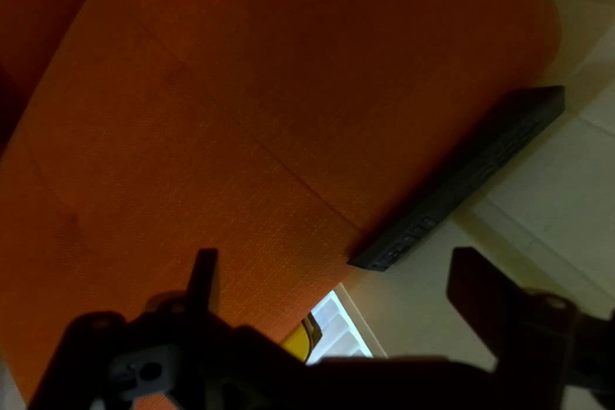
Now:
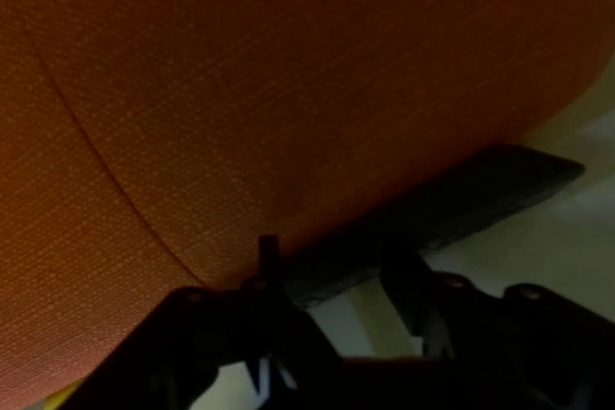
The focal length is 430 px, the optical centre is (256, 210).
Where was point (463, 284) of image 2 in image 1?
on the gripper
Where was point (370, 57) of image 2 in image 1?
[421, 75]
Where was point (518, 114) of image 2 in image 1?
[517, 76]
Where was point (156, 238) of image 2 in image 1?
[332, 207]
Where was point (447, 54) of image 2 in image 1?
[461, 60]
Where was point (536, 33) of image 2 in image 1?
[507, 33]
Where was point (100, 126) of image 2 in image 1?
[290, 156]
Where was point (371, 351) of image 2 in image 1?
[481, 244]
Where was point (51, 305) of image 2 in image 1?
[283, 264]
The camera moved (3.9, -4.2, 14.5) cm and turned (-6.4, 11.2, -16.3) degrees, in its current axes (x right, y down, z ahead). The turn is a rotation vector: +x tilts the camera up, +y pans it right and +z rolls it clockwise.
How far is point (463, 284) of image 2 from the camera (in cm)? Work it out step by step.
In image 1: it moves with the camera, so can't triangulate
Estimated depth ≈ 12.5 cm
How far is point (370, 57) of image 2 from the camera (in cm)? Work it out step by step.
In image 1: (421, 75)
Lens distortion: small
With the camera's turn undone = (421, 75) rotated by (6.4, -11.2, 16.3) degrees = (372, 71)
Parallax in y = 71 − 57 = 14 px
Pixels from centre = 71 − 210 = -139 px
Depth = (focal length × move down − pixels from centre × move ahead) / parallax = (430 × (-4.2) − (-139) × 14.5) / 14 = (-1806 − (-2015.5)) / 14 = 209.5 / 14 = 15.0 cm
